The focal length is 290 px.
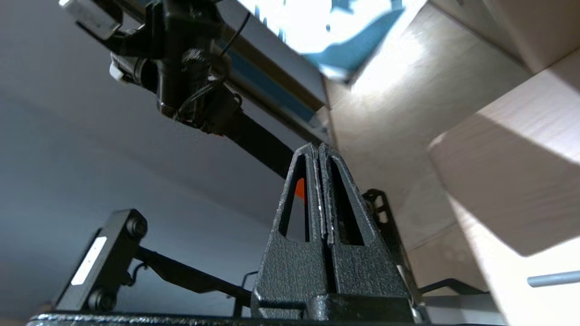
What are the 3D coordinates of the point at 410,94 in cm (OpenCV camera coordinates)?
(68.7, -39.6, 170.1)

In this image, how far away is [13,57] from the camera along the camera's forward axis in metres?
0.79

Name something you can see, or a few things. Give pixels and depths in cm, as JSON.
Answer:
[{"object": "toothbrush", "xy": [553, 278], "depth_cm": 30.7}]

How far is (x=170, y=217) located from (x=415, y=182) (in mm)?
1070

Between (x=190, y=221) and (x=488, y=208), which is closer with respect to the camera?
(x=488, y=208)

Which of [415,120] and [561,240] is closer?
[561,240]

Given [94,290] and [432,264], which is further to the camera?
[432,264]

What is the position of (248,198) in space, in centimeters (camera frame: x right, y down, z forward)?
(-16.9, 13.9, 116.6)

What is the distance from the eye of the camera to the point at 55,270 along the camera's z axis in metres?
0.64

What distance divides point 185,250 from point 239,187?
0.35m

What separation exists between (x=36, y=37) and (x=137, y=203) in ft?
1.91

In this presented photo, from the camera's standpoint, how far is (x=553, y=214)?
1.115 feet

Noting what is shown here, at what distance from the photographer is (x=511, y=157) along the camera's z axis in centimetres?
41.3

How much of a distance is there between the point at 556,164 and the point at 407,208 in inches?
40.19

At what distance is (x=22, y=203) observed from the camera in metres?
0.65

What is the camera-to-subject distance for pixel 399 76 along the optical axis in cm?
188.2

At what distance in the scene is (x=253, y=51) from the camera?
199.1 centimetres

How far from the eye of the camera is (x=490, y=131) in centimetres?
46.3
